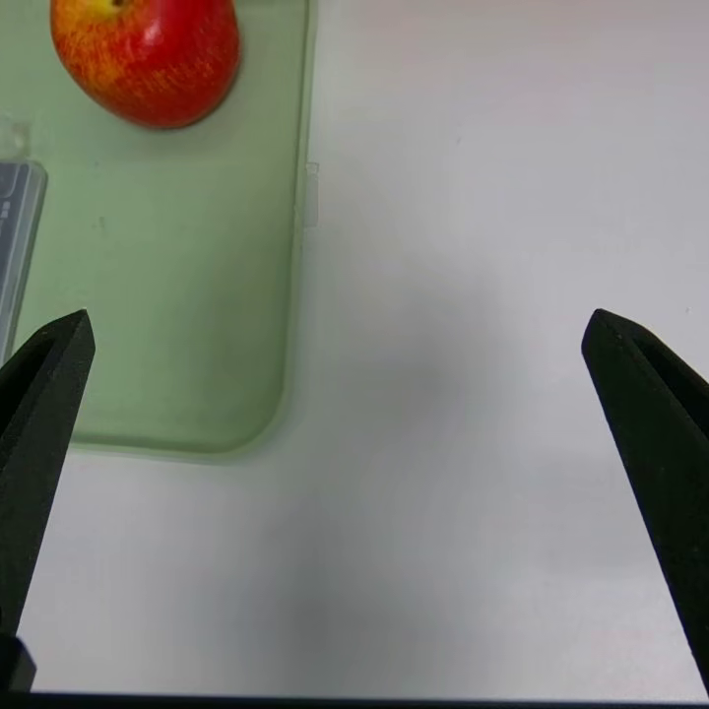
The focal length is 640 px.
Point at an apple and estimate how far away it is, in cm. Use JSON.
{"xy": [146, 50], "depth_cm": 25.8}
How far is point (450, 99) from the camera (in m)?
0.29
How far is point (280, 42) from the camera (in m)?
0.31
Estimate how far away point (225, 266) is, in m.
0.30
